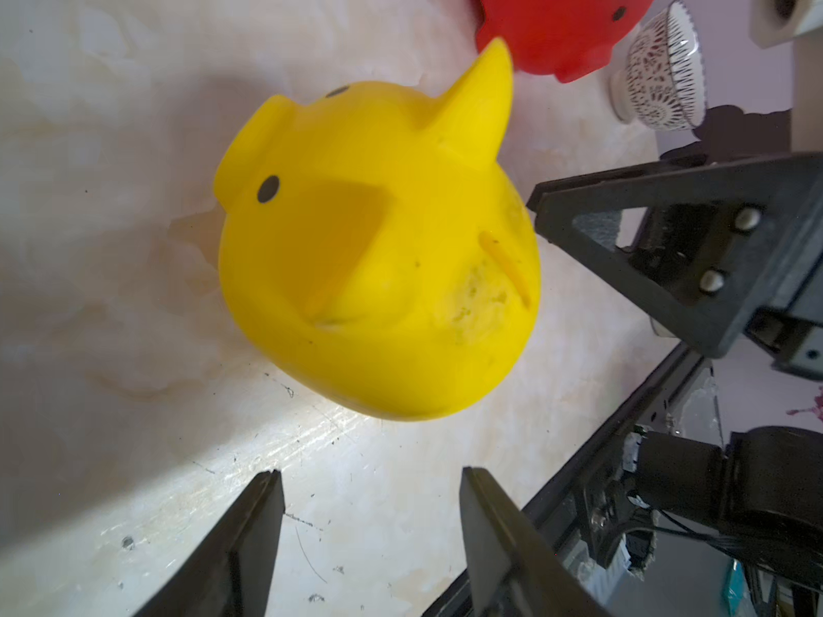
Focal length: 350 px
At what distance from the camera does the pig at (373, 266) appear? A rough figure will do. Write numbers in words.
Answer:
three inches
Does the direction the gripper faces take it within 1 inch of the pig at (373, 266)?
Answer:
no
